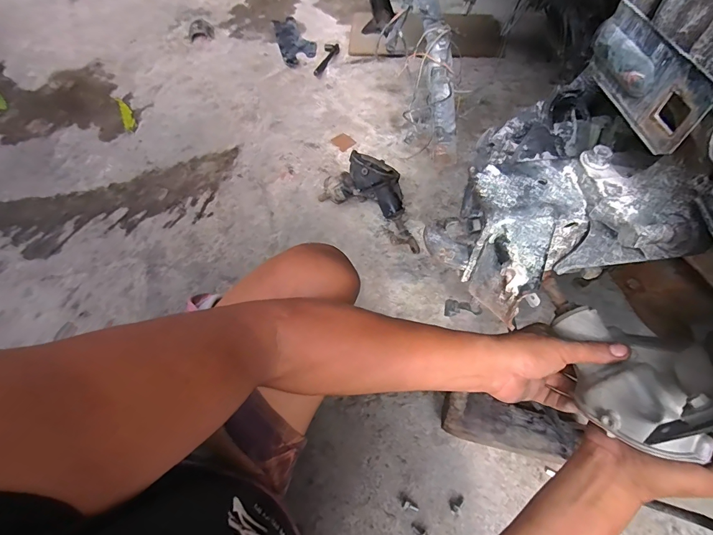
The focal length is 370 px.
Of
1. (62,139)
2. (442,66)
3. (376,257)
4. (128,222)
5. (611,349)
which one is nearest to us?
(611,349)

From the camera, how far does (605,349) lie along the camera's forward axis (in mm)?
348

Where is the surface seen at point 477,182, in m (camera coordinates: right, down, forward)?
(0.107, -0.074, 0.323)

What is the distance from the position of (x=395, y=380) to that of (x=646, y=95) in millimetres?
281

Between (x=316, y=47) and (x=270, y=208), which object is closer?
(x=270, y=208)

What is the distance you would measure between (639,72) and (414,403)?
0.637 meters

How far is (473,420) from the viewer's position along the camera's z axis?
2.083 feet

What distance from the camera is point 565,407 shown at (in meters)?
0.389

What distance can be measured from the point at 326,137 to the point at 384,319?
0.788 meters

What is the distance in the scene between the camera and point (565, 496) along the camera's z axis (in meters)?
0.334

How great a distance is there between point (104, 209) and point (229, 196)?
0.296 meters

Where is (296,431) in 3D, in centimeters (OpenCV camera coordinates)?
(-6.9, 19.1, 43.3)

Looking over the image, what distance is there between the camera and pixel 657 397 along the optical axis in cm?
31.1

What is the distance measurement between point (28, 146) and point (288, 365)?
3.874 ft

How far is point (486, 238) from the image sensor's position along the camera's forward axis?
323 millimetres

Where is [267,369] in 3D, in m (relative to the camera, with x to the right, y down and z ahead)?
(-0.073, 0.085, 0.311)

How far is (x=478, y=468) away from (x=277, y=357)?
0.545 meters

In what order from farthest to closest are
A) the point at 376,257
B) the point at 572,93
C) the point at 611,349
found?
the point at 376,257, the point at 572,93, the point at 611,349

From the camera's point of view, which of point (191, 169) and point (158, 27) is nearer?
point (191, 169)

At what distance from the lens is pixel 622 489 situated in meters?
0.312

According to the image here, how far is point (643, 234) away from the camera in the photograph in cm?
24.9

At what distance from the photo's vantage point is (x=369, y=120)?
3.484ft

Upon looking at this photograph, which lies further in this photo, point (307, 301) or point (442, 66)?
point (442, 66)
